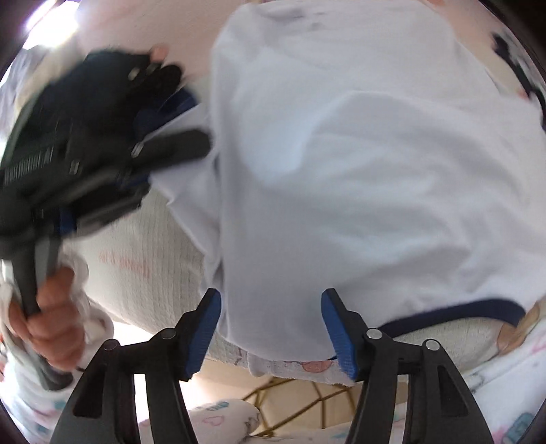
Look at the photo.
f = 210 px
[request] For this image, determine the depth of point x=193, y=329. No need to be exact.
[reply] 8 cm.
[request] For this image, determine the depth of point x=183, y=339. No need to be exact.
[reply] 7 cm.
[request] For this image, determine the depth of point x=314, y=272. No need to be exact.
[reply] 13 cm.
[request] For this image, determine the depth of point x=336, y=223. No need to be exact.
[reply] 13 cm.
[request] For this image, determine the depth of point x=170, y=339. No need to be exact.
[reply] 7 cm.
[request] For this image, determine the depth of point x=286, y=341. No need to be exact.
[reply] 13 cm.
